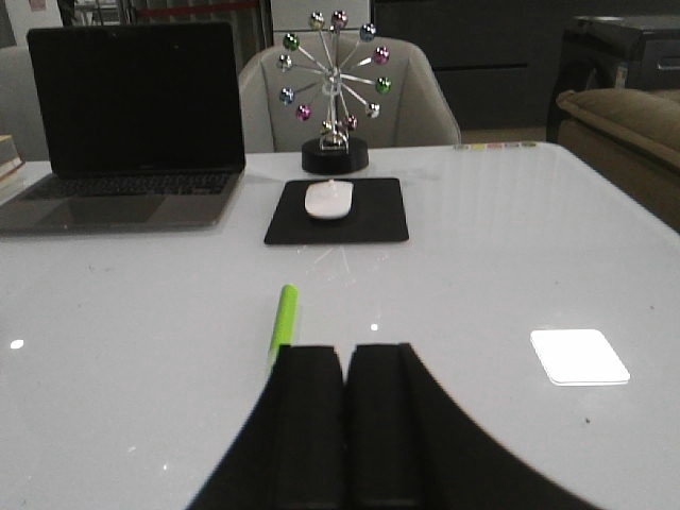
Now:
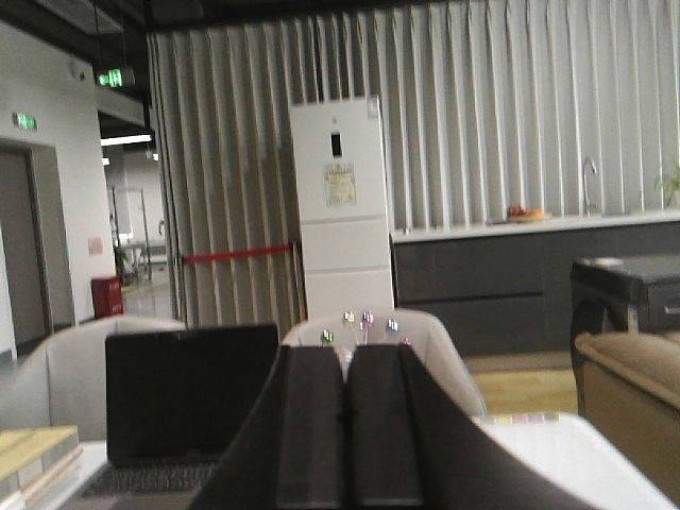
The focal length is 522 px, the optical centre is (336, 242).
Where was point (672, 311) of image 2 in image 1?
[663, 68]
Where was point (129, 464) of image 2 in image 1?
[76, 176]
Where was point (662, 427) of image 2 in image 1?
[629, 175]
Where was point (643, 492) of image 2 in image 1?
[615, 200]
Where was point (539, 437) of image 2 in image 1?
[513, 159]
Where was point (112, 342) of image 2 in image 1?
[35, 39]
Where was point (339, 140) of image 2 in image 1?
out of view
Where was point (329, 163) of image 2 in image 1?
out of view
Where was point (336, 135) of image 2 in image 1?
out of view
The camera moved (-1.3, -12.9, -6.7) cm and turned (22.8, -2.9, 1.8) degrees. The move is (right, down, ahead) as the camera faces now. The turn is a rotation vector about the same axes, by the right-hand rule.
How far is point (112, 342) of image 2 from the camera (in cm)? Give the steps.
Same point in image 1: (35, 39)
Lens distortion: small
Corrected for the turn = (35, 39) rotated by (-22.8, 2.9, -1.8) degrees = (85, 267)
Parallax in y = 267 - 342 = -75 px
Pixels from centre = 267 - 242 = 25 px
Depth = (focal length * move down - pixels from centre * move ahead) / parallax = (522 * (-12.9) - 25 * (-6.7)) / (-75) = (-6733.8 - (-167.5)) / (-75) = -6566.3 / (-75) = 87.6 cm
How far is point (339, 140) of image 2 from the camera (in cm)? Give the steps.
Same point in image 1: out of view, so can't triangulate
Depth ≈ 329.0 cm
